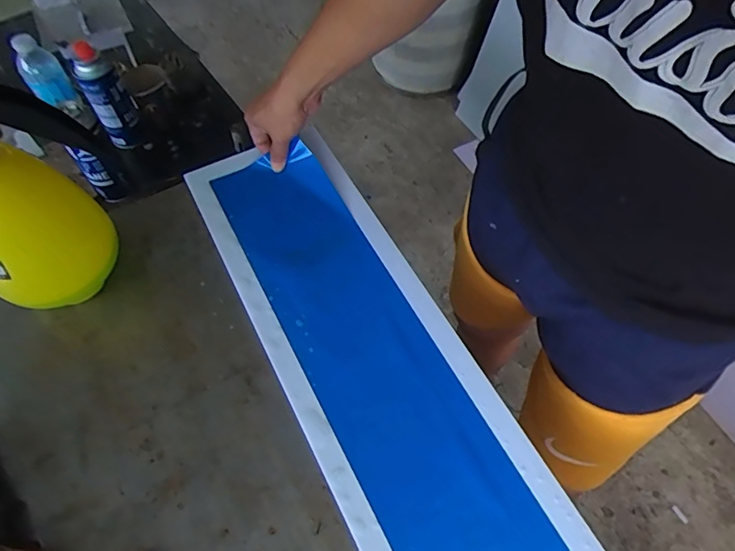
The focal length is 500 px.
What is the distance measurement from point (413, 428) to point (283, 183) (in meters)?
0.361

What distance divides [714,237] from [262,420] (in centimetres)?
42.9

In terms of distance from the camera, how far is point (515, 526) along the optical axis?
1.571ft

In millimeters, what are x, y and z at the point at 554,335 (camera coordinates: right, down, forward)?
(213, 69, 573)

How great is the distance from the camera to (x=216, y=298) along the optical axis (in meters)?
0.595

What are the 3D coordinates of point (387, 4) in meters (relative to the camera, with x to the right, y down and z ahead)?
(0.018, -0.246, 0.455)

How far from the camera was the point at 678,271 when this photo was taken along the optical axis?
378 mm

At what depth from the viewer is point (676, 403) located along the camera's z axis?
0.529 metres

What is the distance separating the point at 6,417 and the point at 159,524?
205 millimetres

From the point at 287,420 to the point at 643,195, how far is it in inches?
15.40

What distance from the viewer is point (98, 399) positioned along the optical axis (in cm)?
53.7

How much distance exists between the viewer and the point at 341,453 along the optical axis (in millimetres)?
506

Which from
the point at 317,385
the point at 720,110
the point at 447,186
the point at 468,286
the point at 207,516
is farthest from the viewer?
the point at 447,186

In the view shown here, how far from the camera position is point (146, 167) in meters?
0.926

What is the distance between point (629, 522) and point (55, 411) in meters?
1.179

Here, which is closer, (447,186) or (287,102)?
(287,102)

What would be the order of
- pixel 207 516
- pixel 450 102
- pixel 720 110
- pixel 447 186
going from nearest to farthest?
pixel 720 110
pixel 207 516
pixel 447 186
pixel 450 102

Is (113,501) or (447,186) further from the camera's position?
(447,186)

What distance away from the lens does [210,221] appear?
2.124 ft

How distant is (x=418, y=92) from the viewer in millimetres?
1836

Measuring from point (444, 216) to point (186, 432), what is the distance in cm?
120.2

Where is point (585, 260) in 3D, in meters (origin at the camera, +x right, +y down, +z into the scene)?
(0.194, -0.013, 0.447)

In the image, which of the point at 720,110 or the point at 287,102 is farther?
the point at 287,102
